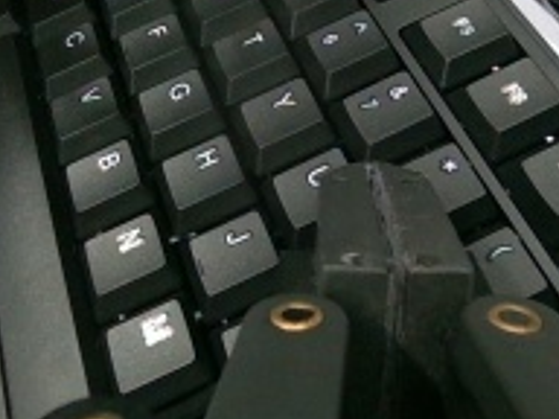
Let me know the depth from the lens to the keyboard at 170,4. Its depth is about 150 millimeters.
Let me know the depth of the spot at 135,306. Its depth is about 117 millimeters.
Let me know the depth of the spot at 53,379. Its depth is about 115 millimeters.
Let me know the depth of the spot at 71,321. Its depth is about 120 millimeters.
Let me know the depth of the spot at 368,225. Its depth is about 75 millimeters.
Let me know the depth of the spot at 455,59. Its depth is about 123 millimeters.
